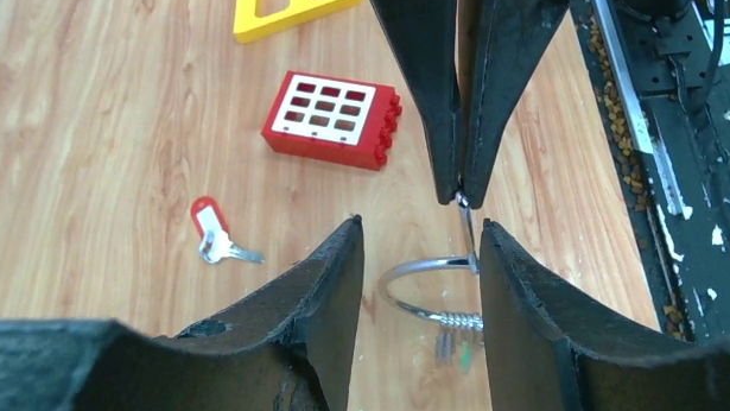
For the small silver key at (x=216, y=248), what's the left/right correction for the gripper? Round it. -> 17 cm left.
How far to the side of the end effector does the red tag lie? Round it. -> 18 cm left.
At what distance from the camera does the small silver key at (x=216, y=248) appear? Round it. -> 40 cm.
